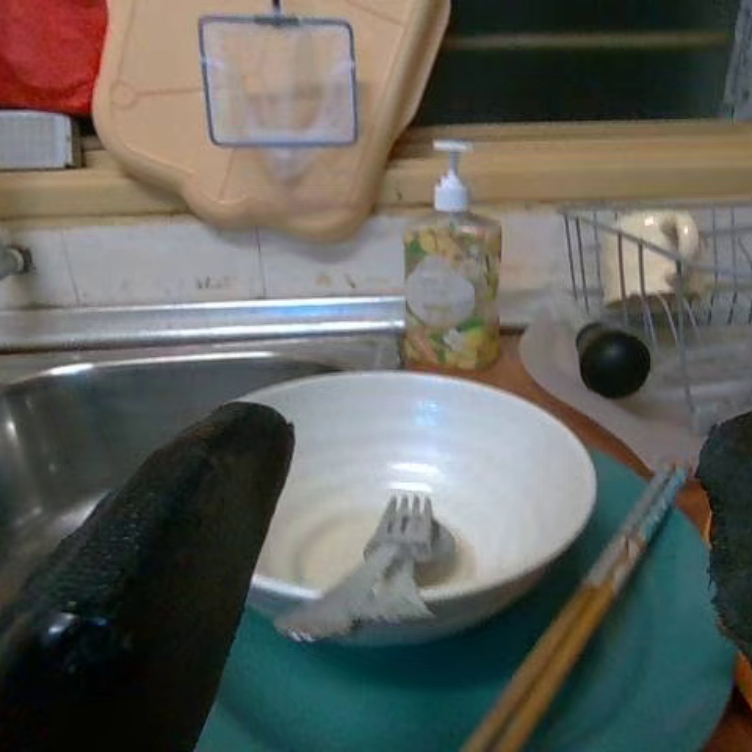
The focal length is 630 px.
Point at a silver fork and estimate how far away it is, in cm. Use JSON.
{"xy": [395, 599], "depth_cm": 17.8}
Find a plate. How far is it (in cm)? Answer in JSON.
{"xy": [649, 685], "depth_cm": 20.8}
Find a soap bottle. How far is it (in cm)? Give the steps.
Location: (451, 246)
Opposite edges: (452, 141), (452, 367)
Size in pixels = 367 - 141 = 226 px
Physical size ≈ 18.1 cm
Distance from the camera = focal length · physical size / size in pixels = 630 · 18.1 / 226 = 50.5 cm
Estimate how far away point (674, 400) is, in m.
0.419
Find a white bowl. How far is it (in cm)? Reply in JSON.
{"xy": [506, 477], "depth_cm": 28.7}
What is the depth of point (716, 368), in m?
0.464
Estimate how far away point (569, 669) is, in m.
0.205
